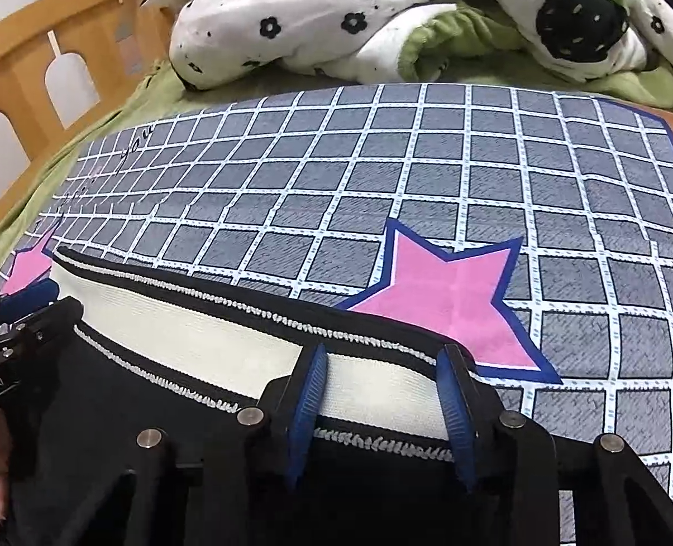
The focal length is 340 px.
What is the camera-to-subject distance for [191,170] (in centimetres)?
30.7

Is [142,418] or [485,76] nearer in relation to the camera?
[142,418]

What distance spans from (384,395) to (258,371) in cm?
5.0

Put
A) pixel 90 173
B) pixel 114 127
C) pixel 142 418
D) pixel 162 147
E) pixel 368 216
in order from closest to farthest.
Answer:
pixel 142 418 < pixel 368 216 < pixel 162 147 < pixel 90 173 < pixel 114 127

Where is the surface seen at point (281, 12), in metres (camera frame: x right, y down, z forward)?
(-0.069, -0.276, 0.289)

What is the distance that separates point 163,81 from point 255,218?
693 millimetres

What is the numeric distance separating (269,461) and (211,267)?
16.9 centimetres

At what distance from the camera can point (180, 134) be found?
1.178ft

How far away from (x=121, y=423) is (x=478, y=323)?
176mm

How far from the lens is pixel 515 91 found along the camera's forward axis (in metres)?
0.255

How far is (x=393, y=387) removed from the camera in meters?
0.117

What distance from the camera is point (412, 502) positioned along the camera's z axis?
3.68 inches

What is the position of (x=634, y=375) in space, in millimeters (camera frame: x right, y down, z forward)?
(139, 51, 113)

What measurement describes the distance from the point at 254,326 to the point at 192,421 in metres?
0.049

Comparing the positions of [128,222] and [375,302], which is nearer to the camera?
[375,302]

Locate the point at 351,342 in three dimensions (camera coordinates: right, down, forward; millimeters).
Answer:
(6, 27, 131)

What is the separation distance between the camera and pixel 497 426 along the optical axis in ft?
0.236

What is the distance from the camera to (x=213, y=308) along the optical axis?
0.152 meters

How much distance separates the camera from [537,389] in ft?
0.415

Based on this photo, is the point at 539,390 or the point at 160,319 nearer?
the point at 539,390

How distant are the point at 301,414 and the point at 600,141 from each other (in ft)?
0.959

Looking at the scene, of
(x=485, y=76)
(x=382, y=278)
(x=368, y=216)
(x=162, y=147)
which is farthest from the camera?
(x=162, y=147)

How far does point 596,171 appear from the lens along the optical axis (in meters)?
0.191
